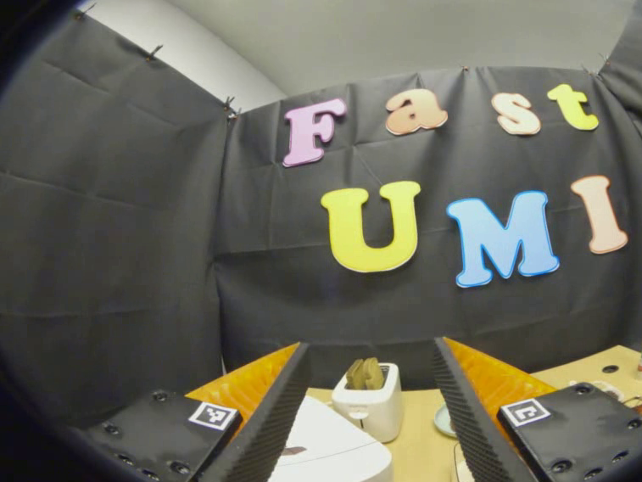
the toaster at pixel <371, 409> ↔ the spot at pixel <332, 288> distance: 546 millimetres.
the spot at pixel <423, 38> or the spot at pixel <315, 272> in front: The spot at pixel <315, 272>.
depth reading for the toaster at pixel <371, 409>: 420 millimetres.
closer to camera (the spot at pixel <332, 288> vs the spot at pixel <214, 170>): The spot at pixel <332, 288>.
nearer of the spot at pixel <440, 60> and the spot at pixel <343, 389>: The spot at pixel <343, 389>.
